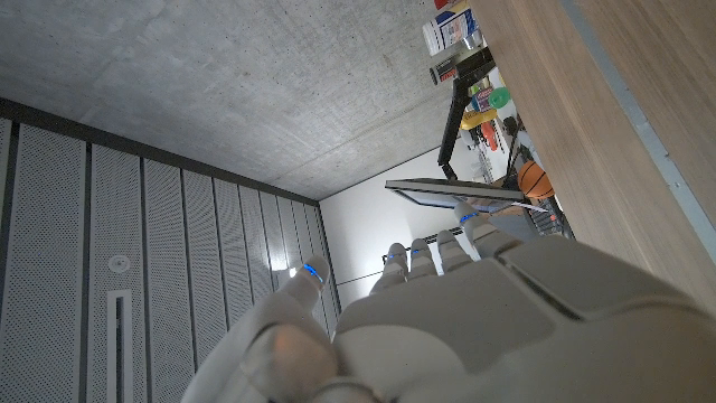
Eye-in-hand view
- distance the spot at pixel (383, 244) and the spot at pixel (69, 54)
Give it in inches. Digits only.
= 87.1
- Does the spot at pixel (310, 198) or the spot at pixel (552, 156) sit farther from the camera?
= spot at pixel (310, 198)
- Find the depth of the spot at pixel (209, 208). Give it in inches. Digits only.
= 62.8
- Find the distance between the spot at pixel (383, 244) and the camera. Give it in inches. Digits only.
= 98.8
